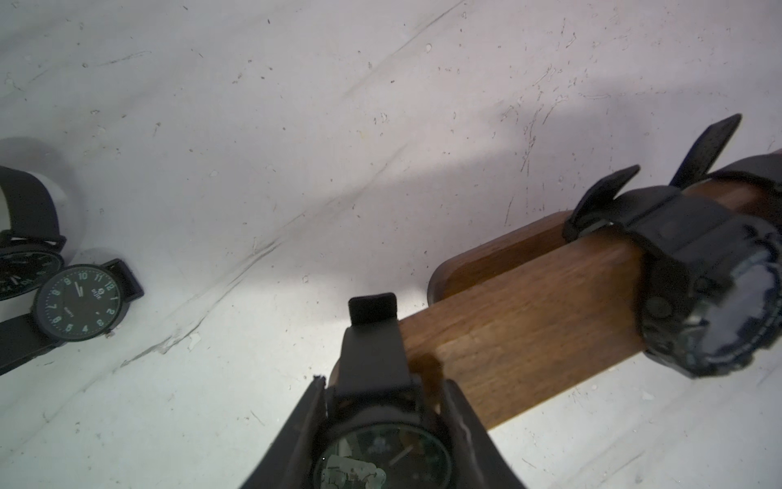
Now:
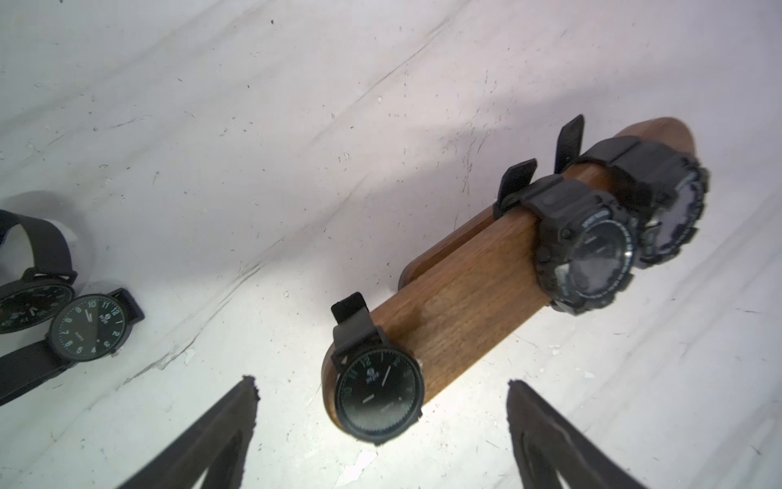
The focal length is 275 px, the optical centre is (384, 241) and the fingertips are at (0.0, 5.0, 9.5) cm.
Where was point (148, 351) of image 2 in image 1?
[148, 332]
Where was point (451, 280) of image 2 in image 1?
[523, 303]
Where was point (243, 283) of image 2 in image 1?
[257, 262]
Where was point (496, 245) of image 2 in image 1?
[592, 271]
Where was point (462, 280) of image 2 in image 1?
[538, 307]
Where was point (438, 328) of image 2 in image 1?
[493, 362]
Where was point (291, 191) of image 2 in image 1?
[315, 156]
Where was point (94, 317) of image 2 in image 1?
[86, 291]
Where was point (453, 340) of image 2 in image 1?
[507, 380]
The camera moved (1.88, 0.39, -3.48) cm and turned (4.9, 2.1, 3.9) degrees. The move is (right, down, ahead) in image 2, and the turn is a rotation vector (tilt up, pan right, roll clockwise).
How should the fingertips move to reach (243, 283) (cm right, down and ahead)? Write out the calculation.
Match in image 1: (257, 262)
Lens distortion: small, but non-square pixels can throw off triangulation
Depth ≈ 20.4 cm
Right of the camera ≈ -10.4 cm
Down from the camera ≈ 2.9 cm
From the fingertips = (right, down, depth) - fingertips = (-10.4, 2.9, 20.4) - (0.0, 5.0, 9.5) = (-10.4, -2.1, 10.9) cm
Would the fingertips close on that exact spot? no
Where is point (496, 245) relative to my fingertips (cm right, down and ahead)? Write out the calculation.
Match in image 1: (592, 271)
Lens distortion: small
With the camera's turn undone = (592, 271) rotated by (-4.9, -2.1, -3.9) degrees = (581, 280)
Shift in x = 581 - 496 = 85 px
Pixels from centre = 581 - 384 = 197 px
Depth = (focal length × move right - pixels from centre × move ahead) / shift = (275 × 1.88 - 197 × (-3.48)) / 85 = (517 - (-685.56)) / 85 = 1202.56 / 85 = 14.1 cm
Right of the camera = (x - centre x) × depth / focal length = (496 - 384) × 14.1 / 275 = 5.7 cm
Down from the camera = (y - centre y) × depth / focal length = (245 - 241) × 14.1 / 275 = 0.2 cm
From the fingertips = (right, down, depth) - fingertips = (5.7, 0.2, 14.1) - (0.0, 5.0, 9.5) = (5.7, -4.8, 4.6) cm
Would the fingertips close on that exact spot? no
